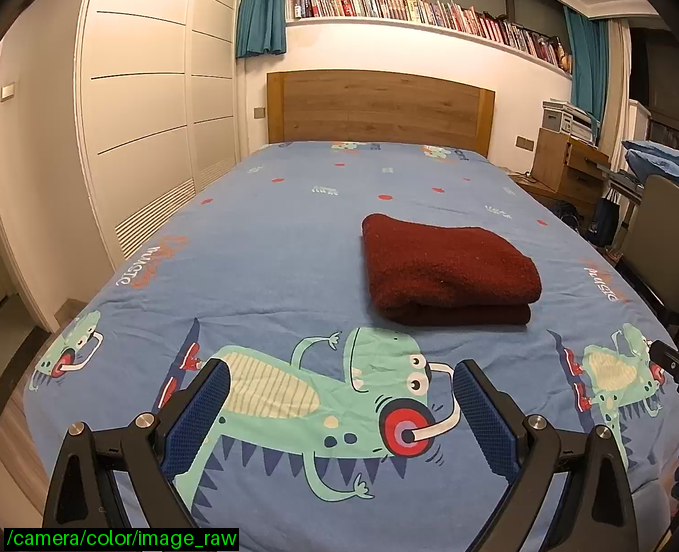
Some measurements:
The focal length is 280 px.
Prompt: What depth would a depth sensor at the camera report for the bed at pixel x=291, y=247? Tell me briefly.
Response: It's 50.5 cm away.

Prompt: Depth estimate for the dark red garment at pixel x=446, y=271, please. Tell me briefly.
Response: It's roughly 33.8 cm from the lens.

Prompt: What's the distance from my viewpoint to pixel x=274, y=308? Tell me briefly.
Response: About 37.3 cm from the camera.

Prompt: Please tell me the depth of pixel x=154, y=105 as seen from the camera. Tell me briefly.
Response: About 85.9 cm from the camera.

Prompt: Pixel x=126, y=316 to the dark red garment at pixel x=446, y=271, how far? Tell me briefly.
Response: Just about 48.0 cm.

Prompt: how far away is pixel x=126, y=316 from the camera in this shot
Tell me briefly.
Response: 35.1 cm or so.

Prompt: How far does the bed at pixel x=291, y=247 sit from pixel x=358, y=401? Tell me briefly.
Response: That's roughly 31.9 cm.

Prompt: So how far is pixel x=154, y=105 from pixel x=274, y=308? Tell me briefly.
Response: They're about 118.1 cm apart.

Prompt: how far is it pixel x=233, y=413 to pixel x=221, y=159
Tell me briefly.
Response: Somewhere around 170.7 cm.

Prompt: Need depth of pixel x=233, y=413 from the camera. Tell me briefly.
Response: It's roughly 24.6 cm from the lens.

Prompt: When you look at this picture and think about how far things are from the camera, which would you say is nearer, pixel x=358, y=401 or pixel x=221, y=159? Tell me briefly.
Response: Pixel x=358, y=401 is closest.

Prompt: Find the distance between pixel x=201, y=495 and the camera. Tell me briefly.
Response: Estimated at 16.8 cm.

